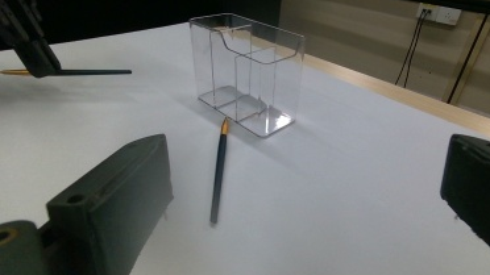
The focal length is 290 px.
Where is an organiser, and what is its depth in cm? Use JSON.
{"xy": [239, 71], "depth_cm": 28.7}
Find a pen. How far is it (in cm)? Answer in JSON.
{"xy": [221, 149], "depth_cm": 27.8}
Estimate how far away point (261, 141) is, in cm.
30.4
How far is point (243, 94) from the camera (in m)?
0.298
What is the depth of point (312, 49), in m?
1.729
